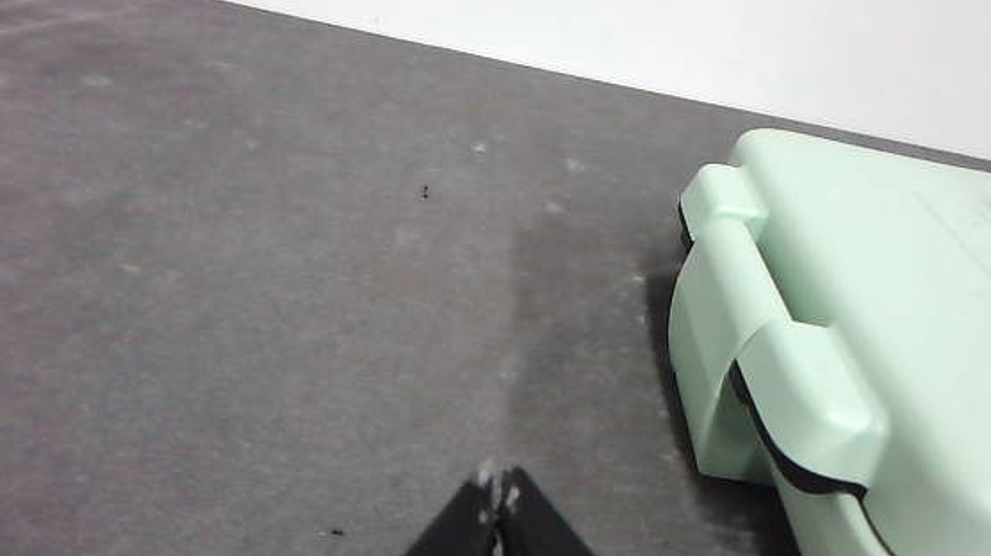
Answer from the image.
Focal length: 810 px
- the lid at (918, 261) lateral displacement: right by 15.2 centimetres
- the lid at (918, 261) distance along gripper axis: 17.7 centimetres
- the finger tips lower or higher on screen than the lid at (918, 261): lower
